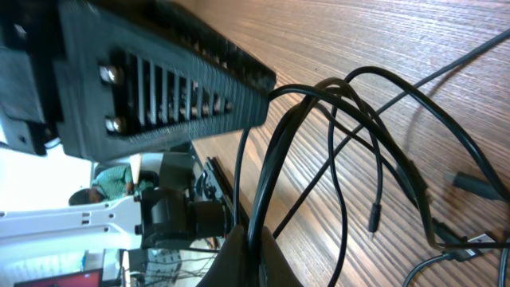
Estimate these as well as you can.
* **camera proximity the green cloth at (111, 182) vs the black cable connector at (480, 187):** black cable connector
